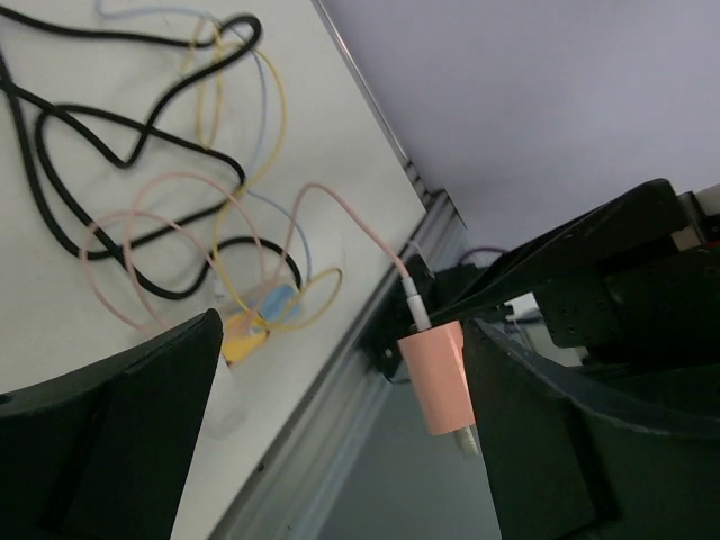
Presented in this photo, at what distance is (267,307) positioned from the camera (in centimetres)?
35.3

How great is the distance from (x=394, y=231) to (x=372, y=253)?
2.83 inches

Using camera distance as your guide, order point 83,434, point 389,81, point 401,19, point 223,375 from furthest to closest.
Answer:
point 389,81 → point 401,19 → point 223,375 → point 83,434

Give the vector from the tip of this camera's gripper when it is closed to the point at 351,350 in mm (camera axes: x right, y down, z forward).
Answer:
(-2, 74, 373)

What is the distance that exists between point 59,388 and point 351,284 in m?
0.474

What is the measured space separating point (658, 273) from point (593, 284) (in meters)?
0.032

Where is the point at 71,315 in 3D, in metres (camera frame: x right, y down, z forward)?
(-0.205, 0.030, 0.311)

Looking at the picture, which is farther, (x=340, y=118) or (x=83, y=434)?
(x=340, y=118)

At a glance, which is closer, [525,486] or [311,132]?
[525,486]

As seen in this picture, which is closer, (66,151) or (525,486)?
(525,486)

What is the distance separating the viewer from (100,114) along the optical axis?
0.354 m

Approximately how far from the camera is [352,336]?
53.2 cm

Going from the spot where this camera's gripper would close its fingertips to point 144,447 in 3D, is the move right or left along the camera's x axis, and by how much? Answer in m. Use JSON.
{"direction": "left", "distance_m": 0.042}

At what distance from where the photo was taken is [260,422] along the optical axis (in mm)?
410

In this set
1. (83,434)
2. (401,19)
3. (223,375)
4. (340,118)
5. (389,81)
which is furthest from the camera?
(389,81)

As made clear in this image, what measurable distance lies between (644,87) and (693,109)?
0.223ft

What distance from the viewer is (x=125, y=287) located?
34.4 cm

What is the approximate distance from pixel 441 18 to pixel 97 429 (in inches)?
27.84

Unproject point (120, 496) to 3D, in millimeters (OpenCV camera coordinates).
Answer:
(-48, 45, 88)

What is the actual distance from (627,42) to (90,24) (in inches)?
23.99

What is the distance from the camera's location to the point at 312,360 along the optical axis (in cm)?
47.6

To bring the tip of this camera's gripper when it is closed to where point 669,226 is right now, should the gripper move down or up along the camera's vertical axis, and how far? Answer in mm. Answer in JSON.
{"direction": "up", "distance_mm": 35}

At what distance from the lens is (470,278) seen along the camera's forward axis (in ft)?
1.636

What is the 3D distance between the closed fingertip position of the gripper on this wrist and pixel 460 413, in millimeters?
68

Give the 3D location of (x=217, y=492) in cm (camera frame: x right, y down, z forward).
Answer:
(-11.7, 18.3, 36.4)

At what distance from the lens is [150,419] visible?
0.327 feet

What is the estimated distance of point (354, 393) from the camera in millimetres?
513
